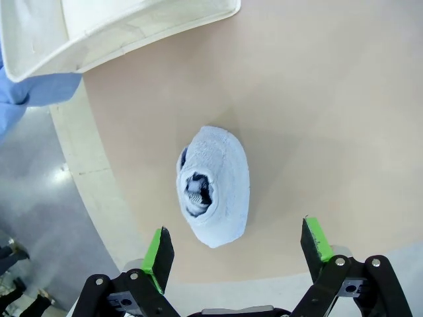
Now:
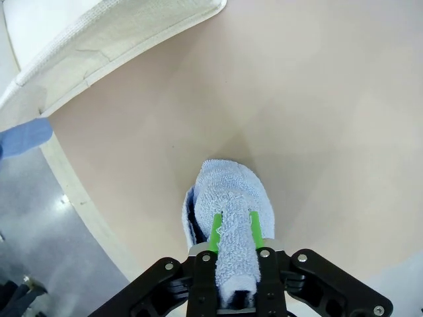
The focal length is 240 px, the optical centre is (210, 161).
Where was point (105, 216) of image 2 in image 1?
[112, 163]
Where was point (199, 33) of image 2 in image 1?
[215, 28]
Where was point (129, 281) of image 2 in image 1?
[111, 257]
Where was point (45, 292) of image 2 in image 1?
[27, 257]
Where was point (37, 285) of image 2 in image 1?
[20, 249]
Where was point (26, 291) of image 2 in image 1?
[8, 254]
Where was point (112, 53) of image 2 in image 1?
[147, 32]
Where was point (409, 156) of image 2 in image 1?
[377, 155]
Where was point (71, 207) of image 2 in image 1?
[70, 176]
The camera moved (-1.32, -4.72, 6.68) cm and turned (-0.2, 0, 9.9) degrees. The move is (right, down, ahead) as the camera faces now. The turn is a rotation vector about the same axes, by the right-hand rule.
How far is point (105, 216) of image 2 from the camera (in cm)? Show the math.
Match in image 1: (112, 163)
Lens distortion: too large to triangulate
Depth ≈ 30.8 cm
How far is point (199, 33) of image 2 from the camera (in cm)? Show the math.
Match in image 1: (215, 28)
Lens distortion: too large to triangulate
Depth ≈ 21.2 cm
